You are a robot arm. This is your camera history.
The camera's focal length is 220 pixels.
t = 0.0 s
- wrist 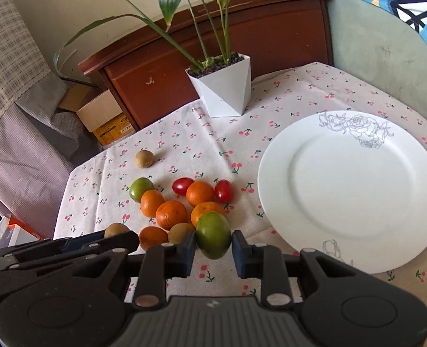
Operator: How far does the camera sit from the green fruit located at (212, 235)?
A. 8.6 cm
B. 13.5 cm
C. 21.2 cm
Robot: B
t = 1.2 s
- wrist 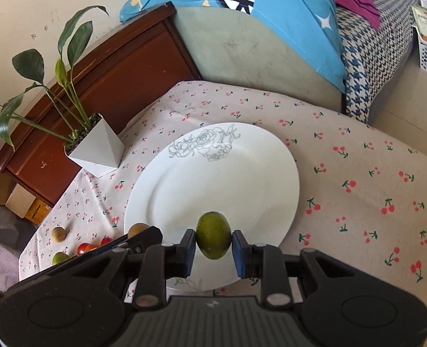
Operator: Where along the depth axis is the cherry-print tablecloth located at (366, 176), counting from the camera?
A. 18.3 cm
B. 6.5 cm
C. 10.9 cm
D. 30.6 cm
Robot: A
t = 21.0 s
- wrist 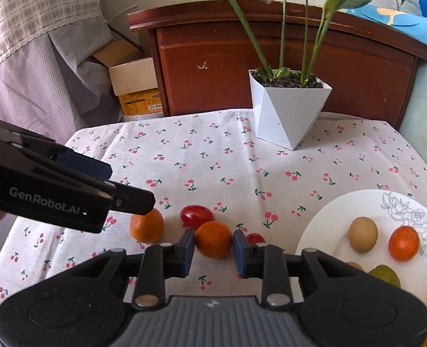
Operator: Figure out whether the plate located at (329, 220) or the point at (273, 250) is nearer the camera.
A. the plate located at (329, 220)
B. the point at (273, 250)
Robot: B
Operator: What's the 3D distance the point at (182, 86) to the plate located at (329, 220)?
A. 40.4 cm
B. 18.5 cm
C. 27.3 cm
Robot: C
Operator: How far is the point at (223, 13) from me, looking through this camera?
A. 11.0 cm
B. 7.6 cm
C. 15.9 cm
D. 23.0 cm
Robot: D
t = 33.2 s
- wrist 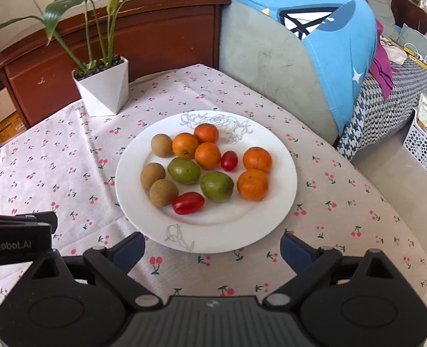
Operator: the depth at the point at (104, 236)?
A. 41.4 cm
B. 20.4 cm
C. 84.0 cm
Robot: B
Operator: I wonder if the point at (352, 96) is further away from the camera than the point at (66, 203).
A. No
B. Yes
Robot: B
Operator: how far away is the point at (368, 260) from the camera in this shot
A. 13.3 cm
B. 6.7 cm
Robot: B
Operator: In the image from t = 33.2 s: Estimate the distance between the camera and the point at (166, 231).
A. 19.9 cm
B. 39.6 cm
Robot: A
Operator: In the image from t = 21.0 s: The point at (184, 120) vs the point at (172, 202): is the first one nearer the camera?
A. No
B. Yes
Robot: A
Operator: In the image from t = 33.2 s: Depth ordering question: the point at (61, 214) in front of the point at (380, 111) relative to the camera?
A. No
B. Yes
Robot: B
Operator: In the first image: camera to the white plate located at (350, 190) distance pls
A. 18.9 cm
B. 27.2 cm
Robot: A
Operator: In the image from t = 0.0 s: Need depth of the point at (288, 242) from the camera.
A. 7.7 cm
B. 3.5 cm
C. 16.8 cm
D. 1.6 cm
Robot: C
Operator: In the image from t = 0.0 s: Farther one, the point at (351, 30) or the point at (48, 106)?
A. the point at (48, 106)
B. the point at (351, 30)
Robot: A
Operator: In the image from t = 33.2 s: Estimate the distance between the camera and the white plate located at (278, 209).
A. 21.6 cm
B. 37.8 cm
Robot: A
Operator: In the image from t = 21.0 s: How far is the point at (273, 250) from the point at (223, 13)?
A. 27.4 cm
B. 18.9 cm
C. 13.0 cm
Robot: A
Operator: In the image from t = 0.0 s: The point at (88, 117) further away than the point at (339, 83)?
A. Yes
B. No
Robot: A
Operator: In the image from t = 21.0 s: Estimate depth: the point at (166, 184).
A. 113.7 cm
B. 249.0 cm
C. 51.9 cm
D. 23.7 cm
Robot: D
